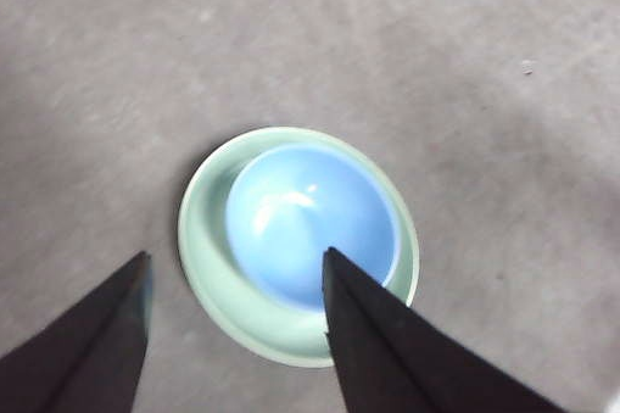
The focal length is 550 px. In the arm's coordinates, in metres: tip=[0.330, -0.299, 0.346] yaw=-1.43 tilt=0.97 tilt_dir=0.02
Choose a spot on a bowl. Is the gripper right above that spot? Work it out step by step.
Bowl: pixel (310, 222)
Going straight down, the gripper lands: below the picture
Offset right in the picture ≈ 0.114 m
Offset up in the picture ≈ 0.162 m
Picture right, in the arm's axes = (cos(yaw), sin(yaw)) = (cos(-1.43), sin(-1.43)) = (0.140, -0.990)
Picture up, in the arm's axes = (-sin(yaw), cos(yaw)) = (0.990, 0.140)
Move = offset right · picture right + offset up · picture up = 0.114 · (0.140, -0.990) + 0.162 · (0.990, 0.140) = (0.176, -0.090) m
Goal = tip + move = (0.330, -0.299) + (0.176, -0.090) = (0.506, -0.389) m
Length of the move = √(0.176² + (-0.090)²) = 0.198 m
Lined up (within 0.02 m)? 0.198 ≥ 0.02, so no
